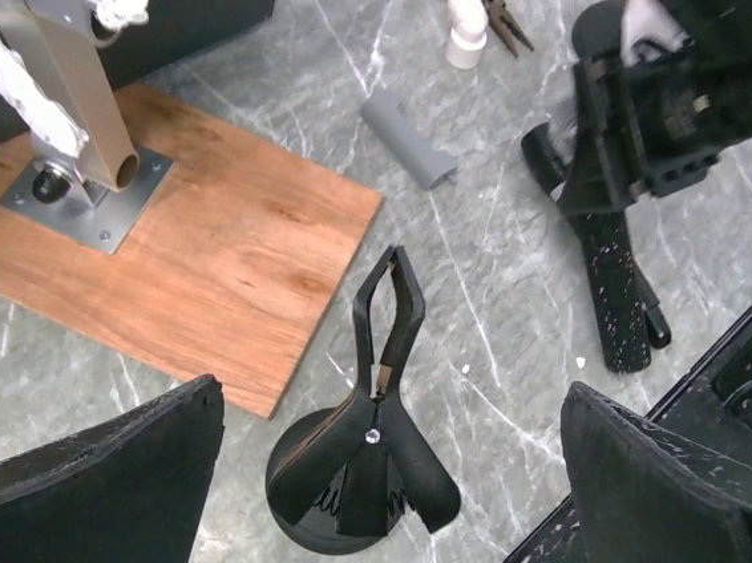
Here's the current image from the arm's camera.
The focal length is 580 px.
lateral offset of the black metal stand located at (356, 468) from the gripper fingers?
0.9 cm left
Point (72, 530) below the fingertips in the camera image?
yes
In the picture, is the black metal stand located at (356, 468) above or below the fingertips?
below
